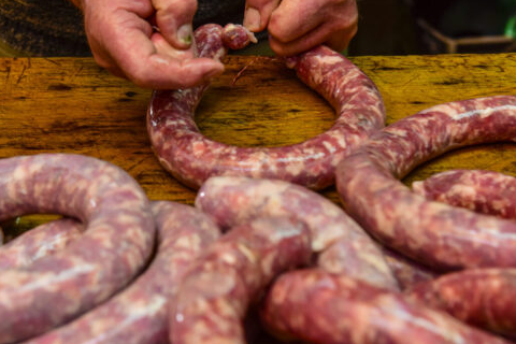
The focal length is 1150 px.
[request] What is the real-world size of the sausage link at pixel (268, 160) at its longest (cm)? Return JSON.
[reply] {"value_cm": 18.0}
[request] Depth to the sausage link at pixel (268, 160), please. Use cm. Return JSON.
[reply] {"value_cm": 84.7}
